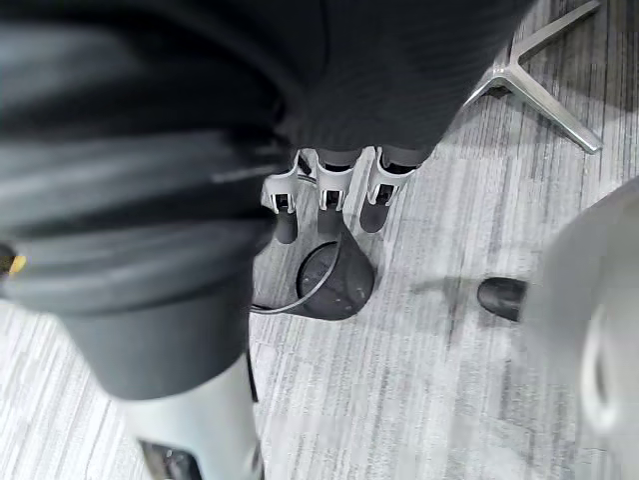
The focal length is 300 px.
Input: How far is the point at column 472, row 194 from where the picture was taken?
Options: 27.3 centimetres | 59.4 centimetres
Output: 59.4 centimetres
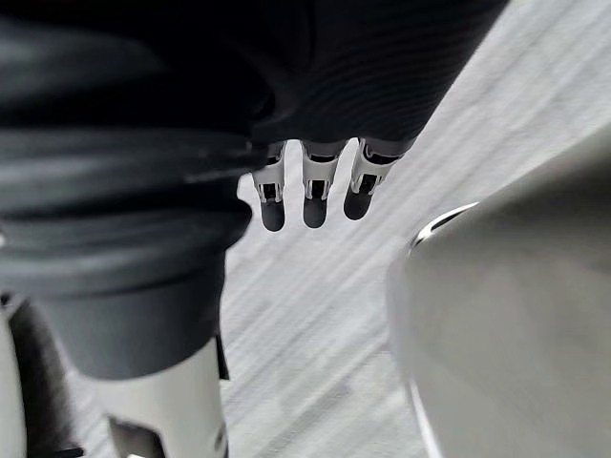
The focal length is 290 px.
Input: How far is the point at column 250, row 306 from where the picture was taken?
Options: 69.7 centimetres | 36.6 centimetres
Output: 69.7 centimetres
